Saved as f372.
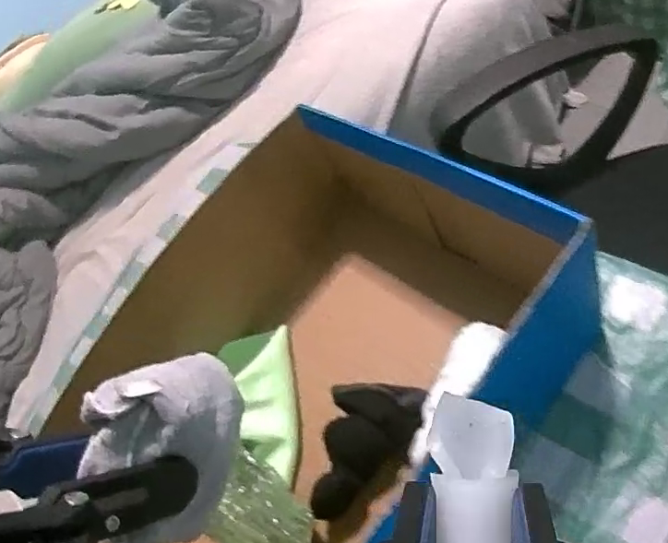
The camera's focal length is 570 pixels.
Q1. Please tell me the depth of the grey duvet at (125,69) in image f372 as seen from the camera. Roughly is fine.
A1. 1054 mm

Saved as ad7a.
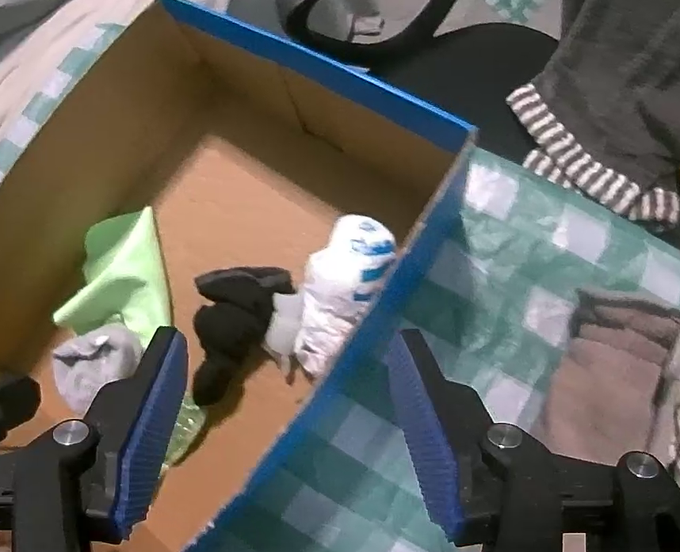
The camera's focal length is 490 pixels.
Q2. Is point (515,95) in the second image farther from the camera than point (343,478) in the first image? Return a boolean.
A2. True

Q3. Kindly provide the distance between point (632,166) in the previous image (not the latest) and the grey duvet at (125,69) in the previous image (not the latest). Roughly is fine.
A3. 940 mm

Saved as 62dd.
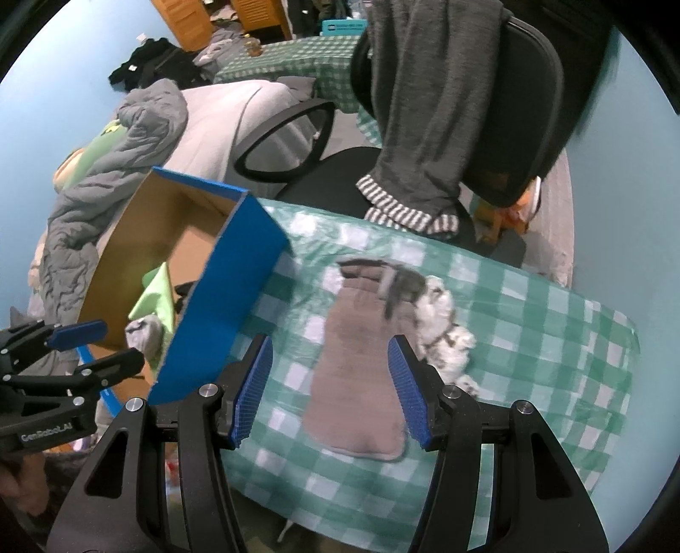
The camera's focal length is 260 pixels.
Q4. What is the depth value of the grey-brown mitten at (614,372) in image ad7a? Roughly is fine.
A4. 225 mm

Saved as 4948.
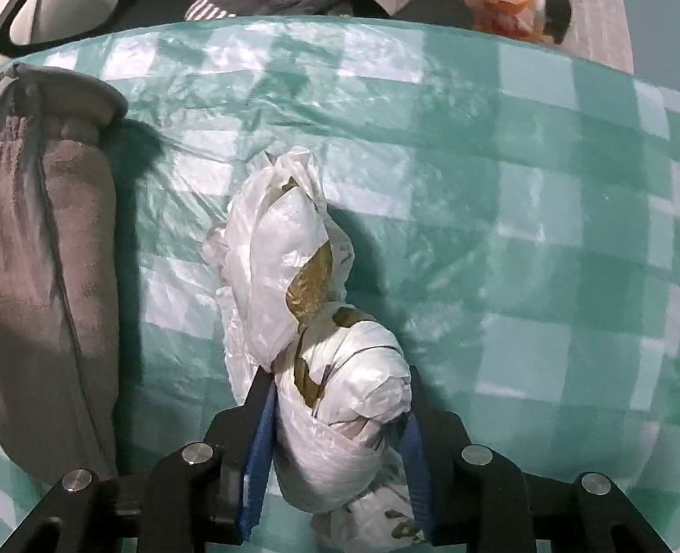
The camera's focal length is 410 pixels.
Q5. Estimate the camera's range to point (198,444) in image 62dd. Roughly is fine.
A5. 53 mm

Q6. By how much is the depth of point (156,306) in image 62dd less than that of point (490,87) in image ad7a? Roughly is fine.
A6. 234 mm

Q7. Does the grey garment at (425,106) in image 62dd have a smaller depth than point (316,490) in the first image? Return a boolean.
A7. False

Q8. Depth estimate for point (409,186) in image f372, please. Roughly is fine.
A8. 346 mm

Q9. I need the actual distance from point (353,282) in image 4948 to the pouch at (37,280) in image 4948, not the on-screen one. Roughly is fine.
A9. 134 mm

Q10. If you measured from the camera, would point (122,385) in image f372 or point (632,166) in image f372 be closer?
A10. Point (122,385) in image f372

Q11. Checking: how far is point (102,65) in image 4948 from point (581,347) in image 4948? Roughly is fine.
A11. 280 mm

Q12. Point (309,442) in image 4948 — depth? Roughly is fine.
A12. 97 mm

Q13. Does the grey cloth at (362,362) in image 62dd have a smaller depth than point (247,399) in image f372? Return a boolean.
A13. True

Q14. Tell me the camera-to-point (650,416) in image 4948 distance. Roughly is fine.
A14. 126 mm

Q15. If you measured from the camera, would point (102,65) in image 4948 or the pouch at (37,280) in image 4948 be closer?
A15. The pouch at (37,280) in image 4948

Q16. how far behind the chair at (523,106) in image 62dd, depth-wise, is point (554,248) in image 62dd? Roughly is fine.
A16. 259 mm

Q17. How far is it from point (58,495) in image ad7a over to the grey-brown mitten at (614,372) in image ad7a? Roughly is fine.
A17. 249 mm

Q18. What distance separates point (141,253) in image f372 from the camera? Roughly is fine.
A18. 1011 mm

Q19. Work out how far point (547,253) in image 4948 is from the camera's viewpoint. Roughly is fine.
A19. 141 mm

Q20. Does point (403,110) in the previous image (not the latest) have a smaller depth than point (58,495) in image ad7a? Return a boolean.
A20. False

